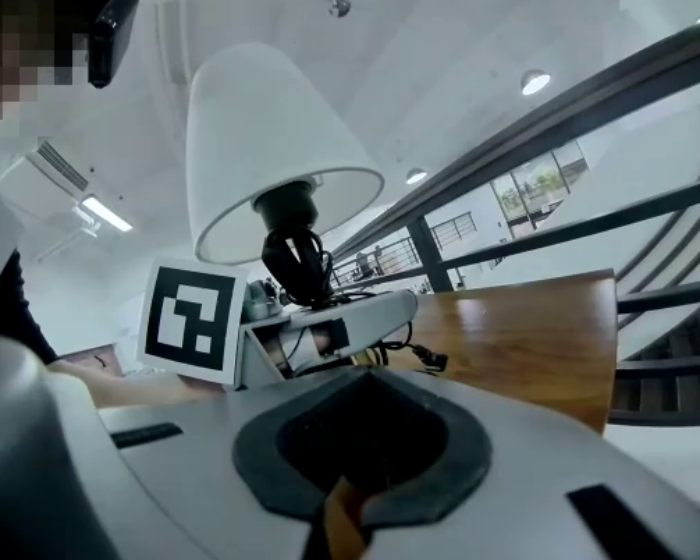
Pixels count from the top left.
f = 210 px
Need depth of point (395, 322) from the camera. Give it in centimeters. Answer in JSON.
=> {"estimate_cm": 15.0}
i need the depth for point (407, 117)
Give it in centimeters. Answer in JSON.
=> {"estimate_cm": 349.7}
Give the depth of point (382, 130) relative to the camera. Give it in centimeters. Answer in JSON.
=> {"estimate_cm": 376.7}
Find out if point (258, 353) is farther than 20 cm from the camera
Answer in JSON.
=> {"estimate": false}
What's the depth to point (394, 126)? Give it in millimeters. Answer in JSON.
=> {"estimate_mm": 3695}
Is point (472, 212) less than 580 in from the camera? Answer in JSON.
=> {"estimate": true}
